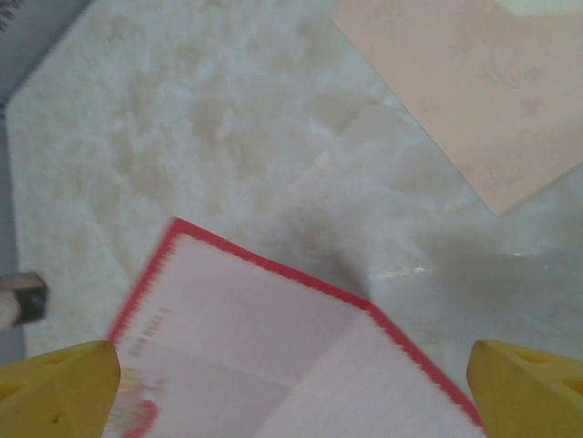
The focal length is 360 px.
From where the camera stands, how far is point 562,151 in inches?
6.29

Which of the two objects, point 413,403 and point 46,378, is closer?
point 46,378

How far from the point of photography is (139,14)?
35.9 cm

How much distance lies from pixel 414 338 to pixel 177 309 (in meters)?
0.132

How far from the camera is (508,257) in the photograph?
0.173 meters

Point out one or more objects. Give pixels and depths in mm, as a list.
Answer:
- peach envelope [465,91]: 183 mm

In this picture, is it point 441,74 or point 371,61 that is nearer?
point 441,74

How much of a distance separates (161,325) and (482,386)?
0.157 metres

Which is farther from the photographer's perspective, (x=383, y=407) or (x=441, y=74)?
(x=383, y=407)

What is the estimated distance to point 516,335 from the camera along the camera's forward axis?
171 millimetres

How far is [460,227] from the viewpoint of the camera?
18.6 cm

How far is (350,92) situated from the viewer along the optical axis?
223mm

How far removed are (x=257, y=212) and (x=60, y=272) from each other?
36.3 cm

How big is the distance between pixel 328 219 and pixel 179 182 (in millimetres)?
158

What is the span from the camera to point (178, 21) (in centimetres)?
32.4

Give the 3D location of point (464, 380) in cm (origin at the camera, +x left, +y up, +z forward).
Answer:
(-9.0, -8.2, 18.5)

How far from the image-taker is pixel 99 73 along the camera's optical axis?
410 mm

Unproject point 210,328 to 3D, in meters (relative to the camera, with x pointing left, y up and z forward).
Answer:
(0.045, -0.059, 0.198)
